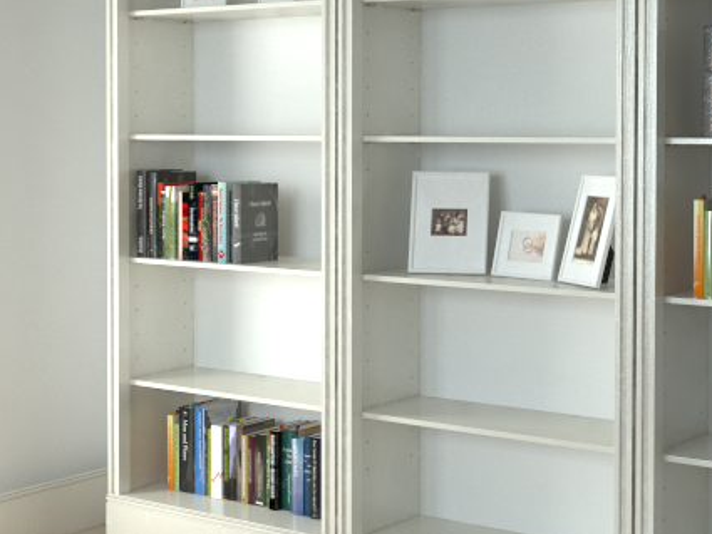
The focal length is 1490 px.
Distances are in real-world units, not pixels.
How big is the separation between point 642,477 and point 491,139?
0.99 metres

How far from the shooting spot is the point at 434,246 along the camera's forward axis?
4.39 m

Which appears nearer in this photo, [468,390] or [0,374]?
[468,390]

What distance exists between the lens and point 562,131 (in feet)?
14.2

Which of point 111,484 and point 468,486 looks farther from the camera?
point 111,484

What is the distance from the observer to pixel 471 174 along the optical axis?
14.4 feet

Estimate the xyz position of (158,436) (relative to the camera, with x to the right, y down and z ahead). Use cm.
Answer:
(-68, 58, 517)

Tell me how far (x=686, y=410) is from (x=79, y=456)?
2.38 meters

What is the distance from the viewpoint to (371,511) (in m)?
4.53

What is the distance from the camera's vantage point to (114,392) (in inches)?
197

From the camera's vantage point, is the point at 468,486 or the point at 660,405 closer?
the point at 660,405

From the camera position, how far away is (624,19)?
376 centimetres

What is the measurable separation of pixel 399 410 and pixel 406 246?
0.51 meters

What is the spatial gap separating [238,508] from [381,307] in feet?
2.80

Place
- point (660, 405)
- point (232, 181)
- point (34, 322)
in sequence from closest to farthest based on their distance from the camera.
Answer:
point (660, 405), point (232, 181), point (34, 322)

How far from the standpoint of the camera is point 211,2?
16.0 ft

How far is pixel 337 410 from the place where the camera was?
4.43 meters

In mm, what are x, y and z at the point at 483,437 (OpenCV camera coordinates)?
(390, 520, 4567)

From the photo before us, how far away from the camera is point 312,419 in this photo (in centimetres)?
498

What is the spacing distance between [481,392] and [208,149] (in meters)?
1.35

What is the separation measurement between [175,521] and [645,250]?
190cm

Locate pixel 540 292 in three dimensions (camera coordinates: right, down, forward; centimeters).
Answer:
(50, 7, 402)

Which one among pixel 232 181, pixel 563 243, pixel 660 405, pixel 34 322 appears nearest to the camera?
pixel 660 405
